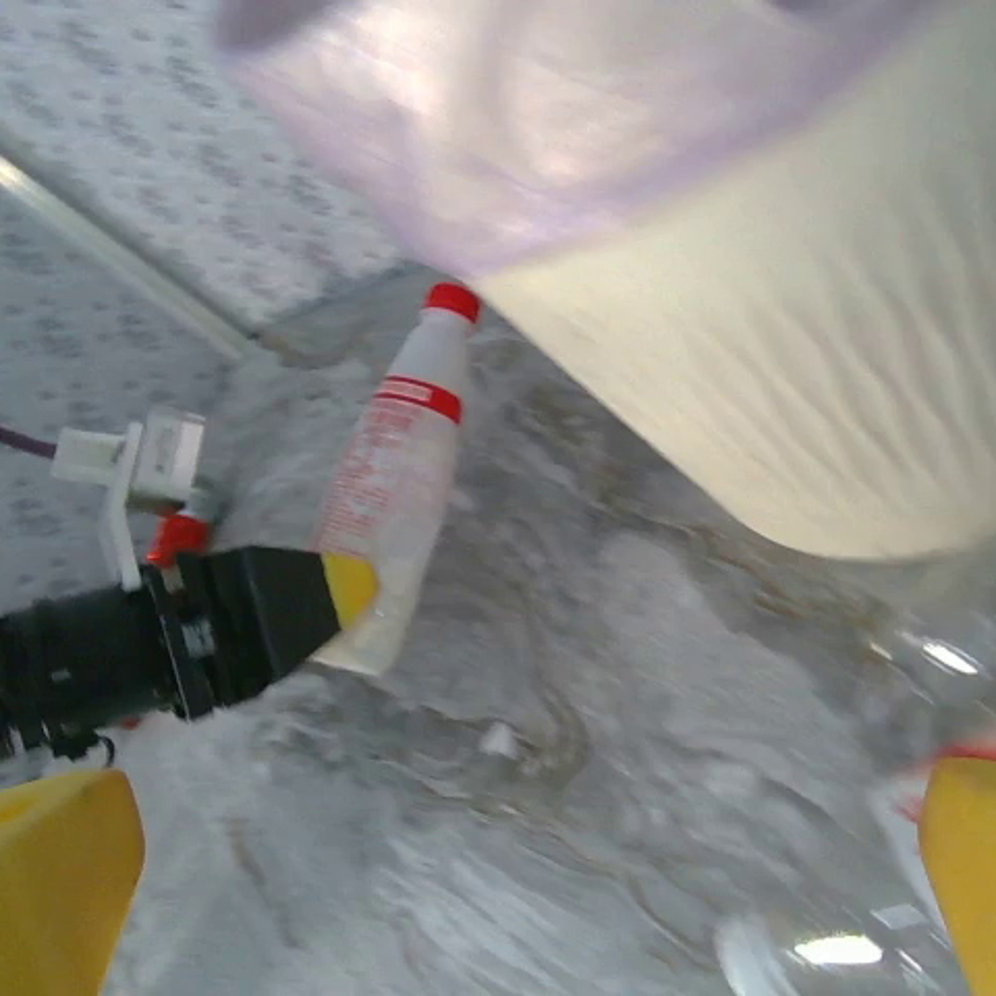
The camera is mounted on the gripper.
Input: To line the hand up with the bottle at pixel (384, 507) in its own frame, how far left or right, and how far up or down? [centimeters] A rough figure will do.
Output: left 7 cm / down 10 cm
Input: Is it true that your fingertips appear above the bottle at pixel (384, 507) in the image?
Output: no
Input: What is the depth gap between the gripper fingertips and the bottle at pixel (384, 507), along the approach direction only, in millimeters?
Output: roughly 278 mm
